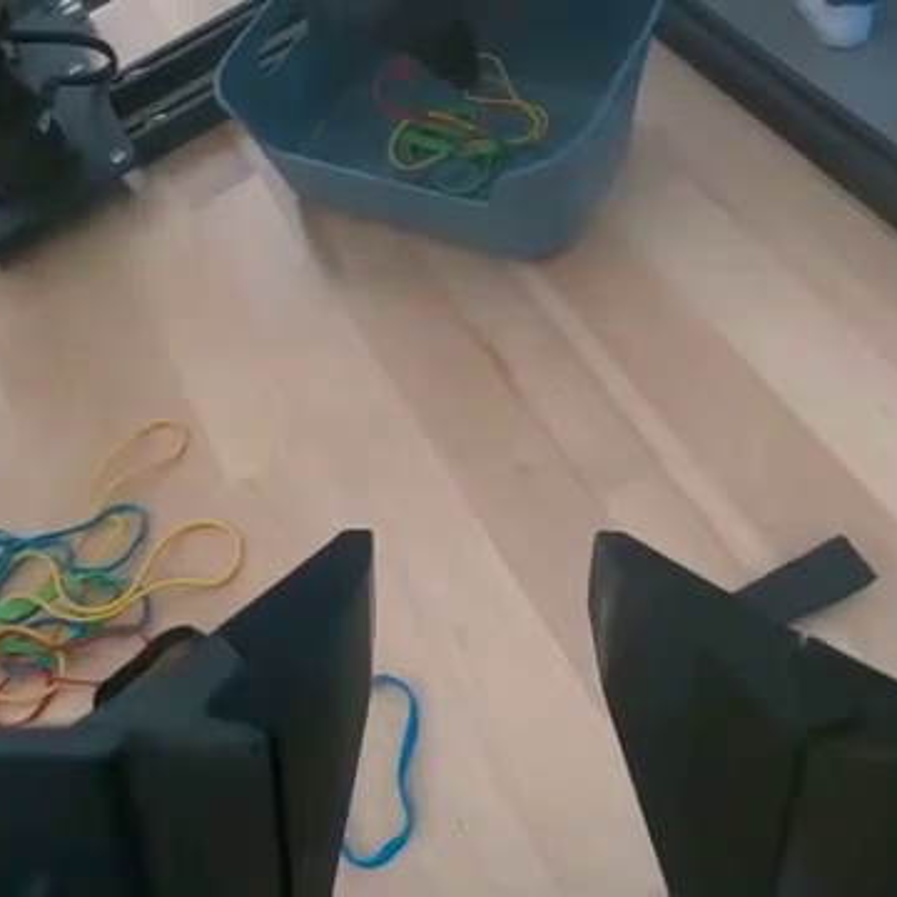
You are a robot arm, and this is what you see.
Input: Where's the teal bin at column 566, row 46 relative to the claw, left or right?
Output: Right.
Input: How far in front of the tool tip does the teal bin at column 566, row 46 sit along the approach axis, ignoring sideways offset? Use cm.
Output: 39.3 centimeters.
